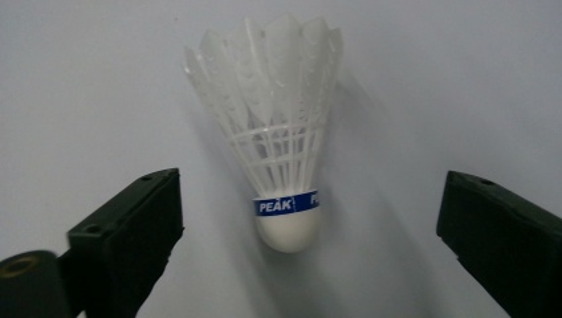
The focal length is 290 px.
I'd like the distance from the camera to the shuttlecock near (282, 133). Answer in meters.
0.099 m
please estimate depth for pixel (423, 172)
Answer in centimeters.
12.6 cm
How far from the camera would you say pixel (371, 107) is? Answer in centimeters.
13.8 cm
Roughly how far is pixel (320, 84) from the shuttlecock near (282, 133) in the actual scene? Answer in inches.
0.8 in
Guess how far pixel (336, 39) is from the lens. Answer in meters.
0.101 m
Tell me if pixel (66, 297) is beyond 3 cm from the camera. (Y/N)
Y
